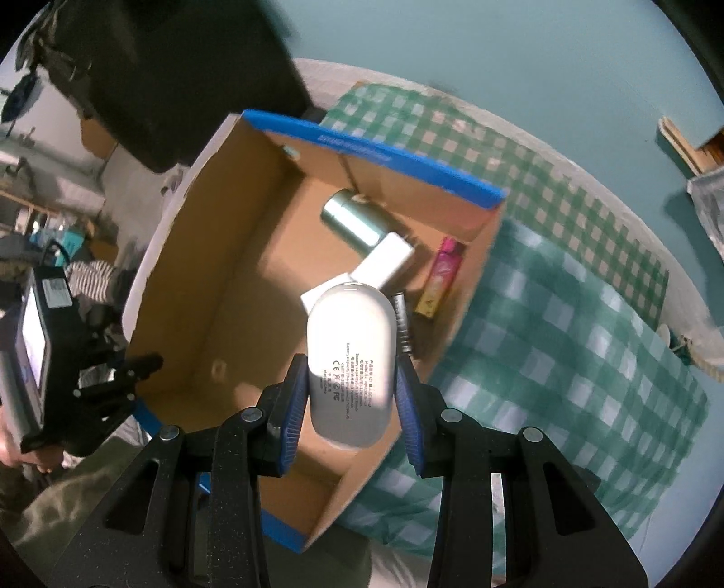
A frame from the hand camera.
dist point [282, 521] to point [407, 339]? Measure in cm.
about 19.1 cm
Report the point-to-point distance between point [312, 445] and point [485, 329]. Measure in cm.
about 20.9 cm
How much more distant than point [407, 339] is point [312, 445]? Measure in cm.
about 5.5 cm
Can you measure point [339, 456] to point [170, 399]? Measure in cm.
about 19.5 cm
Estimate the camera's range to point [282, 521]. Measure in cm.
about 17.3 cm
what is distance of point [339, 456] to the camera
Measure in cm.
about 25.2 cm
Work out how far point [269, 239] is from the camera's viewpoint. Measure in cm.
about 29.3 cm
